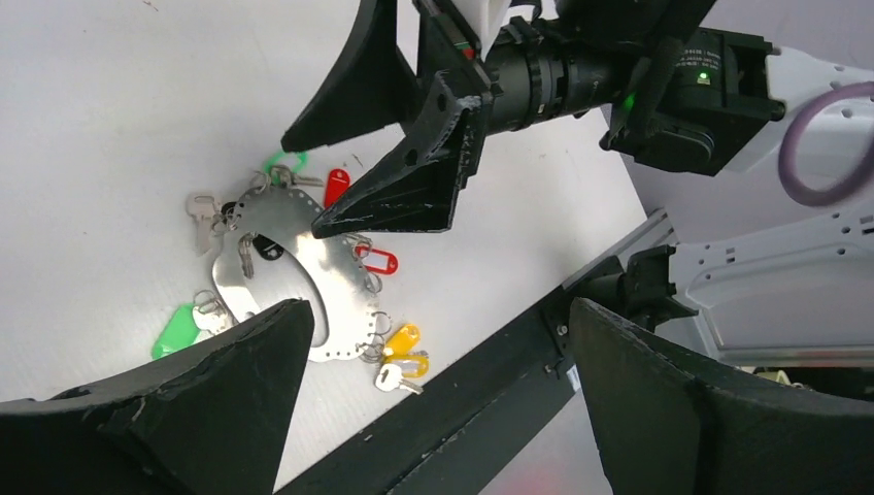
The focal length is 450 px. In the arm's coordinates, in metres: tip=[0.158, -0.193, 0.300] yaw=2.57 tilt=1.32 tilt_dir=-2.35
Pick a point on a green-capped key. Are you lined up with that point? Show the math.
Green-capped key: at (180, 332)
Spot straight below the gripper: (228, 372)
Error right in the picture ≈ -0.039 m
Error up in the picture ≈ 0.026 m
Picture right, in the arm's axes = (cos(yaw), sin(yaw)) = (cos(2.57), sin(2.57)) = (-0.841, 0.541)
Picture up, in the arm's axes = (-sin(yaw), cos(yaw)) = (-0.541, -0.841)
Move = error right × picture right + error up × picture up = -0.039 × (-0.841, 0.541) + 0.026 × (-0.541, -0.841) = (0.019, -0.043) m
Target = tip + move = (0.158, -0.193) + (0.019, -0.043) = (0.177, -0.236) m
Distance to move = √(0.019² + (-0.043)²) = 0.047 m
Lined up (within 0.02 m)? 0.047 ≥ 0.02, so no
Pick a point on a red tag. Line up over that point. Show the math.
Red tag: at (380, 262)
Spot straight below the gripper: (228, 372)
Error right in the picture ≈ 0.119 m
Error up in the picture ≈ 0.114 m
Picture right, in the arm's axes = (cos(yaw), sin(yaw)) = (cos(2.57), sin(2.57)) = (-0.841, 0.541)
Picture up, in the arm's axes = (-sin(yaw), cos(yaw)) = (-0.541, -0.841)
Move = error right × picture right + error up × picture up = 0.119 × (-0.841, 0.541) + 0.114 × (-0.541, -0.841) = (-0.162, -0.031) m
Target = tip + move = (0.158, -0.193) + (-0.162, -0.031) = (-0.004, -0.224) m
Distance to move = √((-0.162)² + (-0.031)²) = 0.165 m
Lined up to begin with (within 0.02 m)? 0.165 ≥ 0.02, so no
